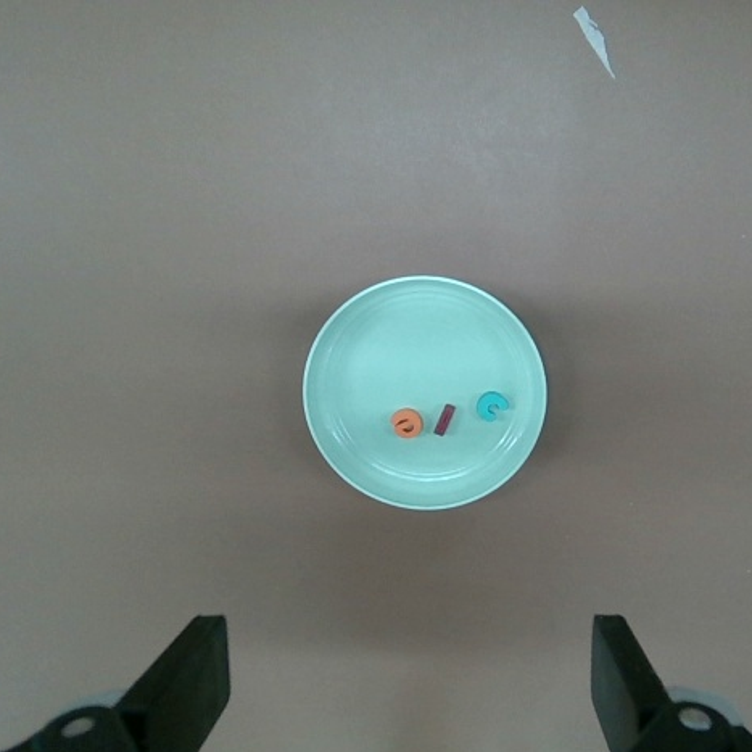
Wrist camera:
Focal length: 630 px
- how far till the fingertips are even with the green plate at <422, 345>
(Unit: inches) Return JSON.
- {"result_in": 14.3}
